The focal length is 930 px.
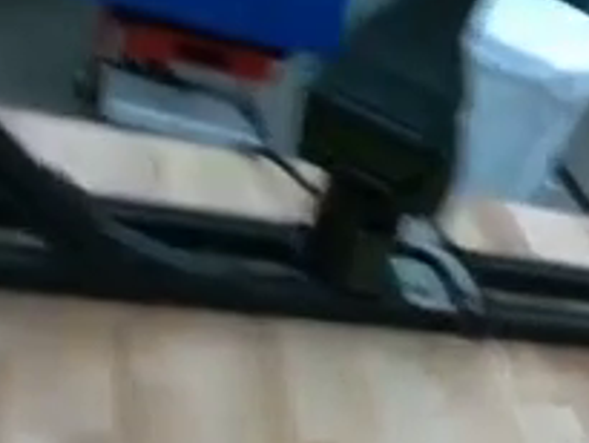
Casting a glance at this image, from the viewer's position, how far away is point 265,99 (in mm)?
2323

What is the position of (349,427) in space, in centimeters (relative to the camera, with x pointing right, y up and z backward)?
(2.8, -10.6, -48.0)

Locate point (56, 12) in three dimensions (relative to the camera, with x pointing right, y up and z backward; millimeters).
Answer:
(-549, 495, -2546)

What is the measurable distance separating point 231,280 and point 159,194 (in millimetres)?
108

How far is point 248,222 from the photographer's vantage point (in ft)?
1.891

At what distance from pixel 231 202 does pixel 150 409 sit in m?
0.199

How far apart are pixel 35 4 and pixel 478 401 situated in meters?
2.225

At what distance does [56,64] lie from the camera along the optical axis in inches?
91.63

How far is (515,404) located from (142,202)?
0.243m

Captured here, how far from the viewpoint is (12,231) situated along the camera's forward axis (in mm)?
530

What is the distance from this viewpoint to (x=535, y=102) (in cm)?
166.6

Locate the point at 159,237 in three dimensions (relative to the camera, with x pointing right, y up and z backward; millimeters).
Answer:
(-72, -10, -561)

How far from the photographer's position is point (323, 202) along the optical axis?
526 mm

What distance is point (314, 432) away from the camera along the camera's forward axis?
0.470 metres

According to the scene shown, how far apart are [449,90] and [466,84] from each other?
0.013 meters

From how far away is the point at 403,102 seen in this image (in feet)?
1.559

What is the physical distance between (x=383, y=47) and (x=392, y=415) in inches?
7.47

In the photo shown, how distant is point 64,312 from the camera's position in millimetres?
503
